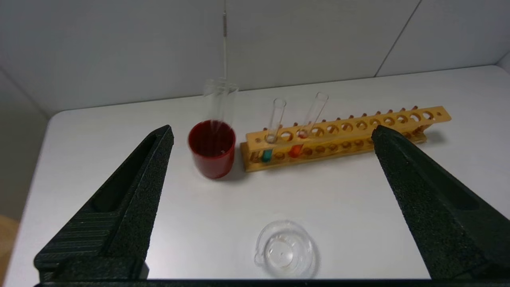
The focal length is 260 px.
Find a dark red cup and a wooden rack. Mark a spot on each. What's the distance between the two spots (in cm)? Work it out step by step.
Dark red cup: at (211, 148), depth ≈ 50.6 cm
Wooden rack: at (351, 133), depth ≈ 47.9 cm
Difference in the image plane ≈ 26.7 cm
Depth difference = 50.6 − 47.9 = 2.7 cm
Distance = √(difference in the image plane² + depth difference²) = √(26.7² + 2.7²) = 26.8 cm
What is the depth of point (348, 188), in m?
0.511
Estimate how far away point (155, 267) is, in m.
0.412
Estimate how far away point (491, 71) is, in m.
0.756
